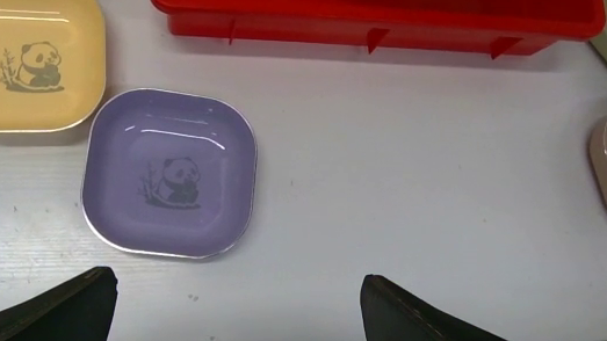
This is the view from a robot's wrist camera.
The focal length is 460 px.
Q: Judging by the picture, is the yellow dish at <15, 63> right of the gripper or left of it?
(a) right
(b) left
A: (b)
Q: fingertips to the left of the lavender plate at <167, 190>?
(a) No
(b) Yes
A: (a)
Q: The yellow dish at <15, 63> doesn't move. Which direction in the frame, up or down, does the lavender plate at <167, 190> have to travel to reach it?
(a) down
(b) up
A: (b)
